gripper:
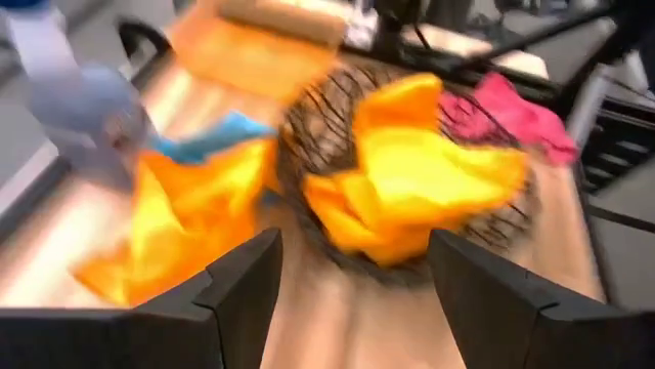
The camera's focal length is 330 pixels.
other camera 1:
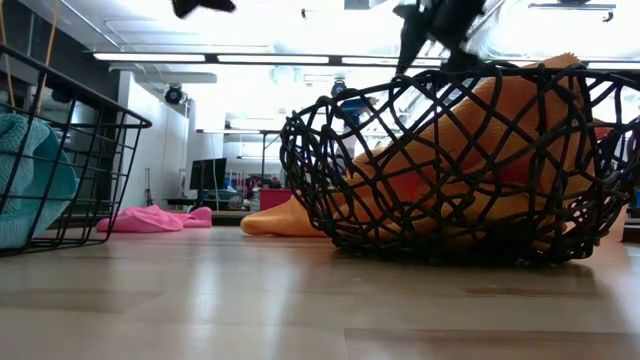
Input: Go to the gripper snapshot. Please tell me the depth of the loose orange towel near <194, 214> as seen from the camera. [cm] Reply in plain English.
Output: 38.3 cm or so.
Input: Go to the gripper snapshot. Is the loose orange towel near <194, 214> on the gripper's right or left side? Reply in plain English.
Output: Left, that's it.
